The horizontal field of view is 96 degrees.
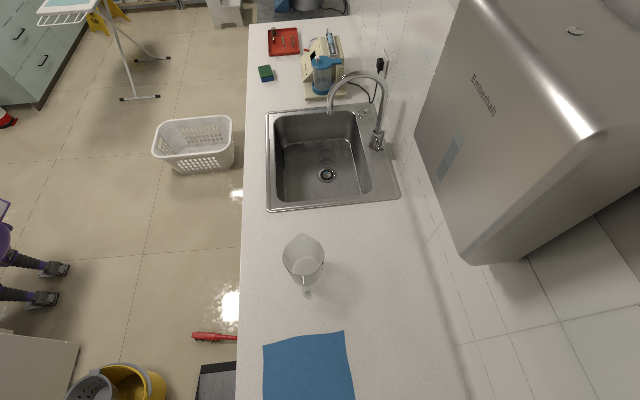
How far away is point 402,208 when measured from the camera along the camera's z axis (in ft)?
3.457

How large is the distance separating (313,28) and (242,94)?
130.7cm

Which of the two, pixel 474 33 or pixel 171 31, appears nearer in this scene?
pixel 474 33

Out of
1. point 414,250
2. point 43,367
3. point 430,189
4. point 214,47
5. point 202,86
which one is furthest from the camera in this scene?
point 214,47

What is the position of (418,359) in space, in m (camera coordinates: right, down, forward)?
(0.275, 0.445, 0.804)

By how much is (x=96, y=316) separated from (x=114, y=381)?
432mm

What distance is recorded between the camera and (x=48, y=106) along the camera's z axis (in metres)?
2.782

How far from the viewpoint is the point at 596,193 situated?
311 mm

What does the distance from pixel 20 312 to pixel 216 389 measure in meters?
1.364

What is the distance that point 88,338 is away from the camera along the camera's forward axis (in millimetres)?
1699

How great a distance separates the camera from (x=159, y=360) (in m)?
1.629

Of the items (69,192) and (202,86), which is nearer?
(69,192)

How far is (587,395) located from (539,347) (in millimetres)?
87

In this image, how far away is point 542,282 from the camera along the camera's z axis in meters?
0.469

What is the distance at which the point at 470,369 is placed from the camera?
2.427 ft

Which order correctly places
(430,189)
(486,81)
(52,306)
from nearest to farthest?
(486,81) < (430,189) < (52,306)

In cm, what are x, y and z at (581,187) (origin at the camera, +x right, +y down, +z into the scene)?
(26.8, -1.3, 29.5)

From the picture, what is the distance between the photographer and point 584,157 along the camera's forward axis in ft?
0.820

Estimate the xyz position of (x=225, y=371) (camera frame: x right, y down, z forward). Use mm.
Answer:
(-521, 946, 1588)

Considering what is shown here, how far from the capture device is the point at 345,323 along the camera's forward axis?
2.815 ft

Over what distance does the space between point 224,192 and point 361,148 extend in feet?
4.386

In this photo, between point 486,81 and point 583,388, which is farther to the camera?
point 583,388

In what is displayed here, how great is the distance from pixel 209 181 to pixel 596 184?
7.498ft
